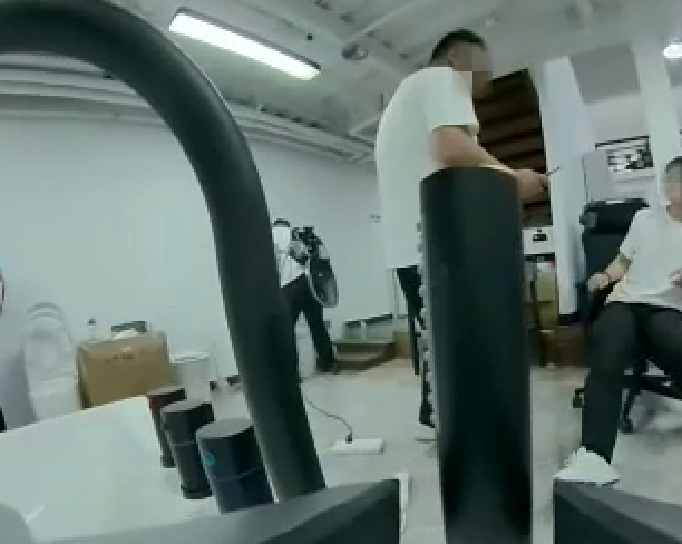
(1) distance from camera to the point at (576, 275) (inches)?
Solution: Somewhere near 96.5 inches.
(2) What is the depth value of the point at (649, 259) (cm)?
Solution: Somewhere near 107.3 centimetres.
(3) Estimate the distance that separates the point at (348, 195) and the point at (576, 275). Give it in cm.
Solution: Estimated: 321.4 centimetres.
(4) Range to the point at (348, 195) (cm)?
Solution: Estimated at 479.7 centimetres.
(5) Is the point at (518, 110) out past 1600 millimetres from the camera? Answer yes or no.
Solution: Yes
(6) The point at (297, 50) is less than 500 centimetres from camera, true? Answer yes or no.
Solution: Yes
